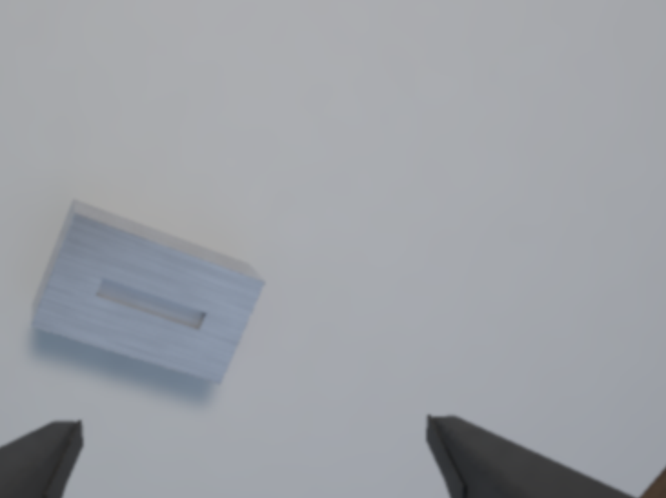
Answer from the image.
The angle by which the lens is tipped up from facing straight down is 25 deg.
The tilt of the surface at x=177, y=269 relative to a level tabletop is 0 deg.
